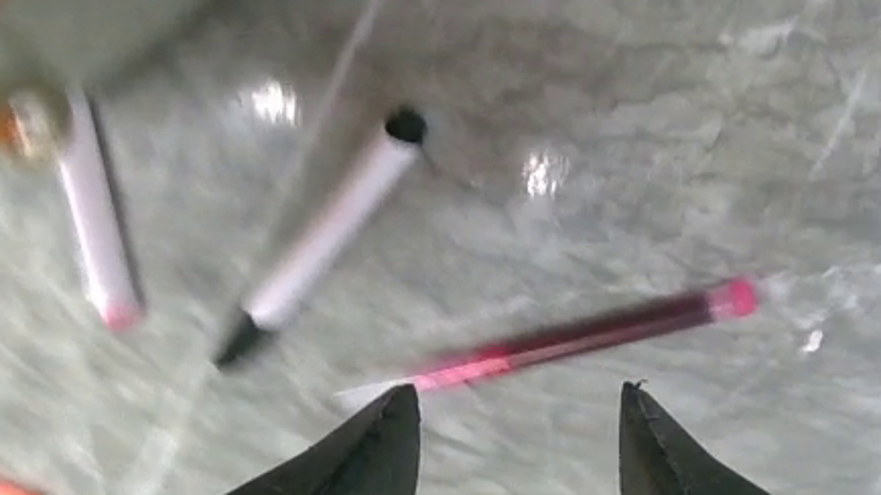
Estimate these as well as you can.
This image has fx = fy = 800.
Q1. How far are the tips of the gripper jaws from the white pen at (x=268, y=309)?
A1. 0.148 meters

